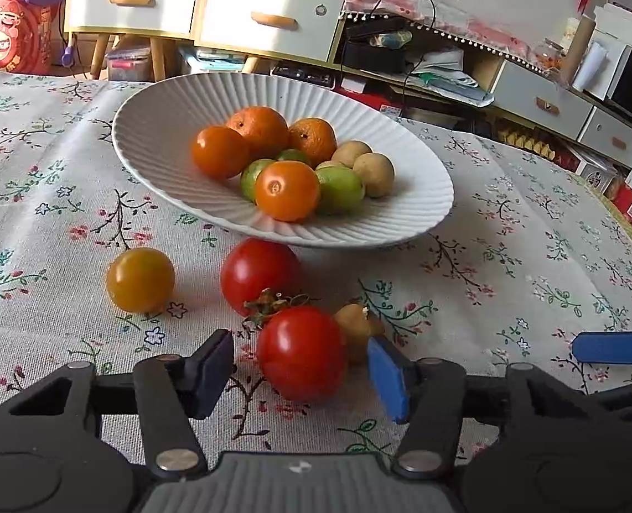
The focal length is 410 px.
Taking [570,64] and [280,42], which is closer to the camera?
[280,42]

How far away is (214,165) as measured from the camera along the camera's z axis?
221mm

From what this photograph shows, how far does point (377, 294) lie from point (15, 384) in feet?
0.582

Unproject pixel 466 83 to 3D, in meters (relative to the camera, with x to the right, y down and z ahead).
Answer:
(0.473, -0.532, 1.141)

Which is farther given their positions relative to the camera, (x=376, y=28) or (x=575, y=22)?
(x=575, y=22)

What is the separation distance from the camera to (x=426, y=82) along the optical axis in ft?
3.622

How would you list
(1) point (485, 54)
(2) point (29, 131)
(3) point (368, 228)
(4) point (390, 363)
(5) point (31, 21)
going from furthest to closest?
(1) point (485, 54), (5) point (31, 21), (2) point (29, 131), (3) point (368, 228), (4) point (390, 363)

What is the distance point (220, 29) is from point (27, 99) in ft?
2.715

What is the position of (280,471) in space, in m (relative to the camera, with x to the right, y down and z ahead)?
(-0.005, 0.034, 0.059)

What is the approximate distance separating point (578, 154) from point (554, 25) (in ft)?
1.741

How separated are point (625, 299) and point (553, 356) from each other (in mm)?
145

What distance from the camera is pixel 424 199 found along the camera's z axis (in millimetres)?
239

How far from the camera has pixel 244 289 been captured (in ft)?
0.549

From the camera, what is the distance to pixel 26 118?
25.5 cm

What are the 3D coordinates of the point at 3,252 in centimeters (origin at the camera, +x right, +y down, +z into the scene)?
(-15.9, -0.1, 16.6)

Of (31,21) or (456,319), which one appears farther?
(31,21)

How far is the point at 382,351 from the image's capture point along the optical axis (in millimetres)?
124

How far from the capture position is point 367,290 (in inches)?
8.46

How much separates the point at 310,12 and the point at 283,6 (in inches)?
3.02

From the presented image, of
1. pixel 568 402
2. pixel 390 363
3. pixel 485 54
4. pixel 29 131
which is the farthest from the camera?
pixel 485 54

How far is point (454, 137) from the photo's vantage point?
433 millimetres

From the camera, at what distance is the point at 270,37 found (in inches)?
39.33

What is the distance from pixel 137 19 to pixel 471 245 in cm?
106.3
